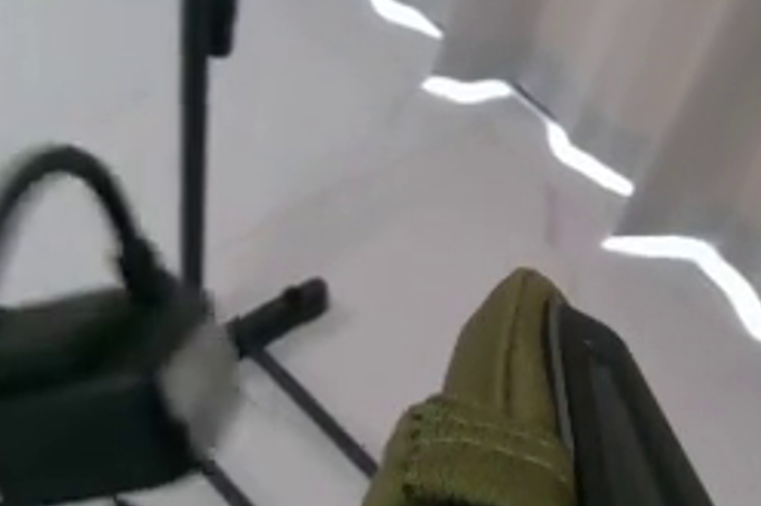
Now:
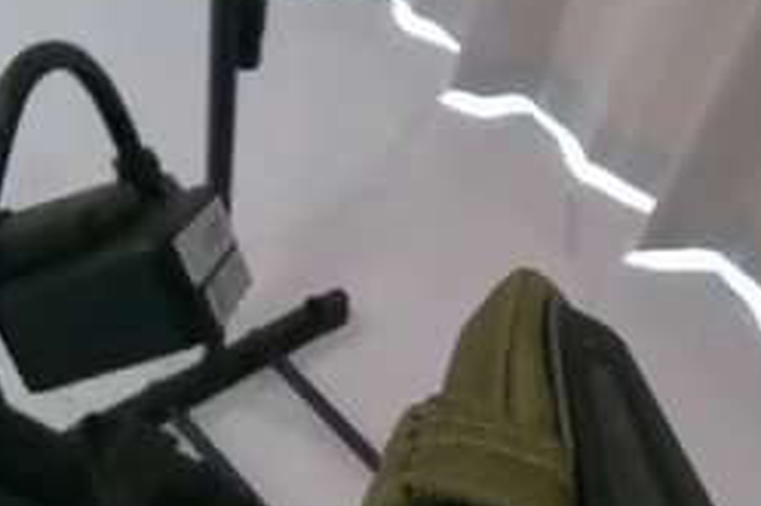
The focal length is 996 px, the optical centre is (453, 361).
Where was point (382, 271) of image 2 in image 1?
[364, 261]
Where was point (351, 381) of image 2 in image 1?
[332, 372]
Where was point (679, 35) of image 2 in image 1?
[659, 20]
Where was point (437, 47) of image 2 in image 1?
[416, 33]
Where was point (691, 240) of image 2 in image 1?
[670, 227]
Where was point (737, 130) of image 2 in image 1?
[718, 116]
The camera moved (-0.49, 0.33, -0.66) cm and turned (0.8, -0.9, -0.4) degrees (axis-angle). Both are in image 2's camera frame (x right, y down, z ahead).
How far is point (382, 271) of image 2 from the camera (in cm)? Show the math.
Match in image 1: (364, 261)
Lens distortion: small
Without the rotation = (364, 261) rotated by (-0.8, 0.9, 0.4) degrees = (381, 275)
Shift in y = 275 − 271 = 4 px, too small to triangulate
Depth by eye ≈ 136.0 cm
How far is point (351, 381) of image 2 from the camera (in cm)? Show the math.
Match in image 1: (332, 372)
Lens distortion: small
Without the rotation = (332, 372) rotated by (-0.8, 0.9, 0.4) degrees = (348, 385)
Shift in y = 385 − 381 = 4 px, too small to triangulate
Depth by eye ≈ 123.4 cm
